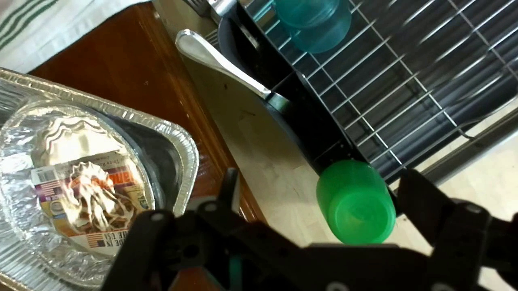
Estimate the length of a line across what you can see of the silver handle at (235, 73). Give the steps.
Real size ≈ 11.6 cm
Endpoints: (177, 35), (267, 95)
Apparent size = √((267 - 177)² + (95 - 35)²) = 108 px
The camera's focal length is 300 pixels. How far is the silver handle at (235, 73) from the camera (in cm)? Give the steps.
Distance = focal length × real size / apparent size = 300 × 11.6 / 108 = 32.2 cm
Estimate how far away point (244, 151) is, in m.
0.524
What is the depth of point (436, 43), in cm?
40.1
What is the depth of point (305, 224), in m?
0.517
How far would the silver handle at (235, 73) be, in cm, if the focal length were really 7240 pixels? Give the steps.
Distance = focal length × real size / apparent size = 7240 × 11.6 / 108 = 777.6 cm
